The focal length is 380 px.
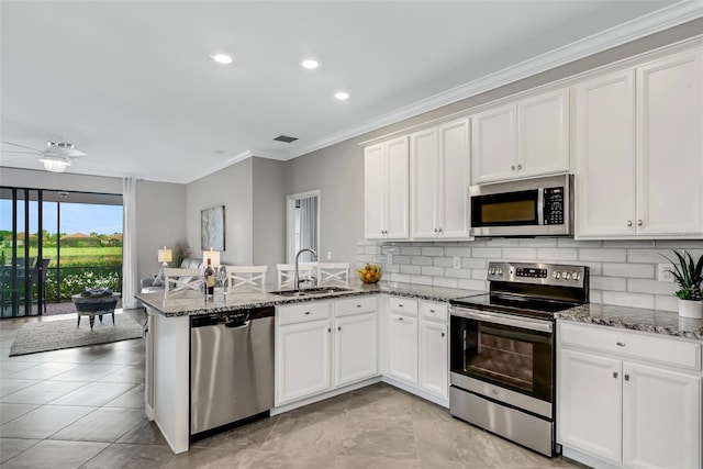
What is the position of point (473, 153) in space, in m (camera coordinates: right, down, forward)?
(1.01, -0.67, 3.12)

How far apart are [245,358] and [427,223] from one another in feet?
6.33

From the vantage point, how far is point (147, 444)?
102 inches

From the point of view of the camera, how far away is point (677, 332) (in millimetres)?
1905

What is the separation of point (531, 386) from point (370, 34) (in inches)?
103

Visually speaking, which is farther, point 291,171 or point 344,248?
point 291,171

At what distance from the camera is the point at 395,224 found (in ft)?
12.4

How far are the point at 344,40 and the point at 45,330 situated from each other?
6.36 meters

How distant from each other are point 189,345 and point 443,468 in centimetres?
180

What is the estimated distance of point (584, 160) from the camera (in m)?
2.49

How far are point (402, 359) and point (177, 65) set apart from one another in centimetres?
314

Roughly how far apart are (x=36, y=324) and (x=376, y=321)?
615 cm

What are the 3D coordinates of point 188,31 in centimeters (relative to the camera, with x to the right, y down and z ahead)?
(-110, -138, 257)

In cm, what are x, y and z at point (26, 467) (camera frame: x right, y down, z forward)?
(-201, 144, 234)

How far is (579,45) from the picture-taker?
8.97 feet

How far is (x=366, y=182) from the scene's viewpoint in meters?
4.09

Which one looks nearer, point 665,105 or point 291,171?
point 665,105

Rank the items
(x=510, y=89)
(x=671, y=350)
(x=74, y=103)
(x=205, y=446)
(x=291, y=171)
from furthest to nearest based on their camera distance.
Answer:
(x=291, y=171) → (x=74, y=103) → (x=510, y=89) → (x=205, y=446) → (x=671, y=350)

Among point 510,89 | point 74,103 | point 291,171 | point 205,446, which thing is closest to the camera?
point 205,446

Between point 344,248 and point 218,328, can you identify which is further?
point 344,248

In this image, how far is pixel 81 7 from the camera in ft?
7.61

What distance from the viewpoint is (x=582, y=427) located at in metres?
2.27

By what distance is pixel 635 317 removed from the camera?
2.19 metres
